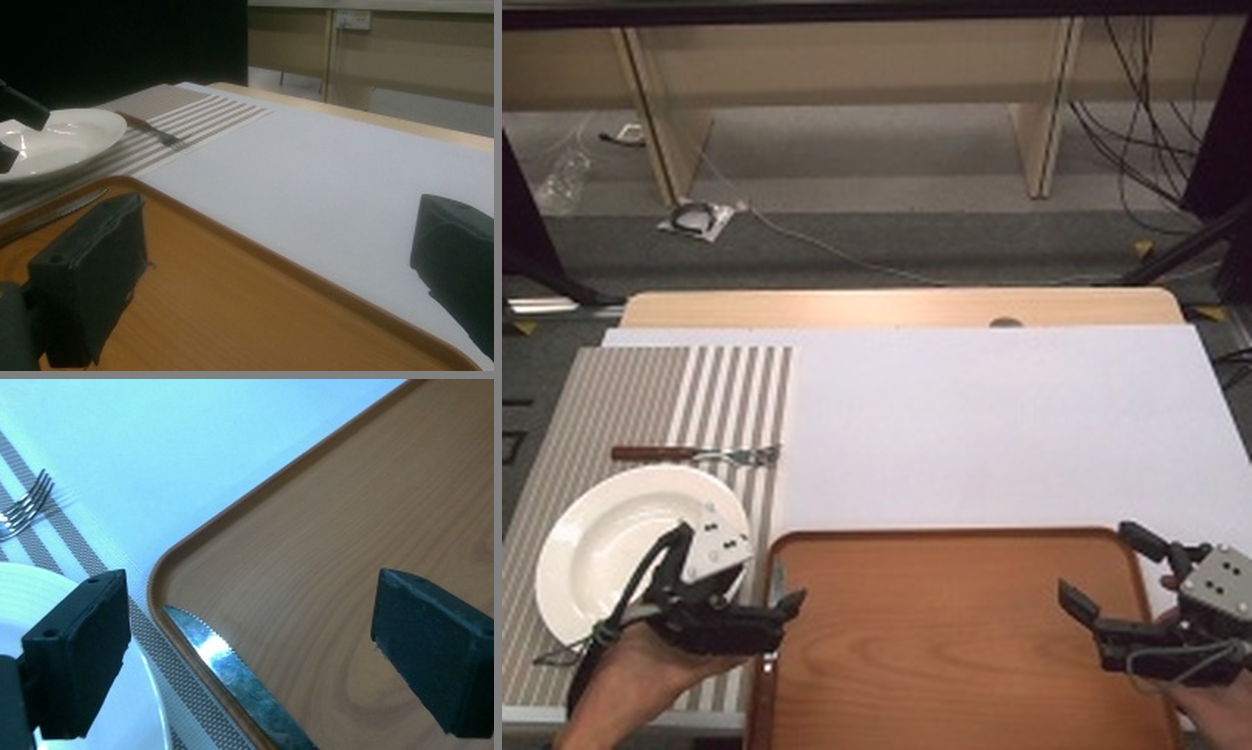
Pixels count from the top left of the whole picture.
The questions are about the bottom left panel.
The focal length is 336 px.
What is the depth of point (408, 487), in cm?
22.4
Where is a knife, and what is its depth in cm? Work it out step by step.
Position in the image: (238, 679)
Edges: (230, 690), (250, 671)
Size in the image = sqrt((250 - 230)**2 + (690 - 671)**2) = 28 px
Physical size ~ 1.4 cm
Distance from the camera = focal length * physical size / size in the image = 336 * 1.4 / 28 = 16.8 cm
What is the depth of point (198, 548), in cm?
20.5
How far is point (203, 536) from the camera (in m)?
0.20
